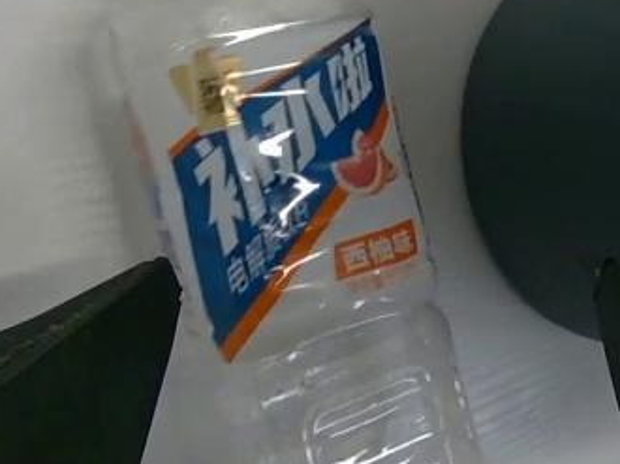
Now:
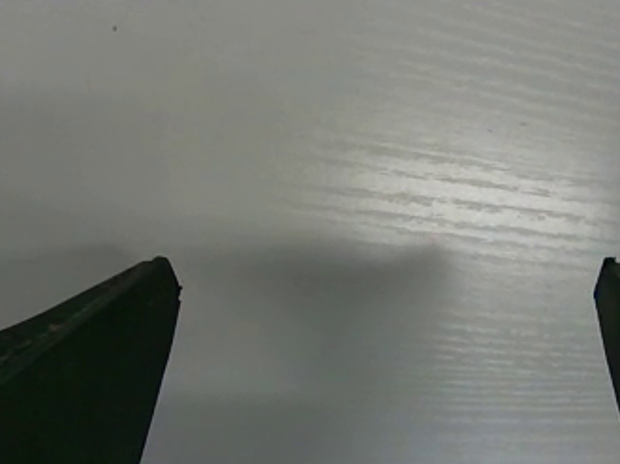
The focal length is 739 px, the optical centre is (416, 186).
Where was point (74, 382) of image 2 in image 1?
on the gripper
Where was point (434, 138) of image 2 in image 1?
out of view
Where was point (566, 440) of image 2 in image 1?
out of view
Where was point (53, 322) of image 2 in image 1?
on the gripper
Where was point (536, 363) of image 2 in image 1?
out of view
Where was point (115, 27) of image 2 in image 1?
out of view
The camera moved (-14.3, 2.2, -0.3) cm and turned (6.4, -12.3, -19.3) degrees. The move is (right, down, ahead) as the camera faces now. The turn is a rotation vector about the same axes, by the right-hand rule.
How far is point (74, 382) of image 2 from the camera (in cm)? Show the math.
Same point in image 1: it moves with the camera, so can't triangulate
Depth ~ 10.6 cm
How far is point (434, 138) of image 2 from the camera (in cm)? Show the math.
Same point in image 1: out of view, so can't triangulate
Depth ~ 20.1 cm
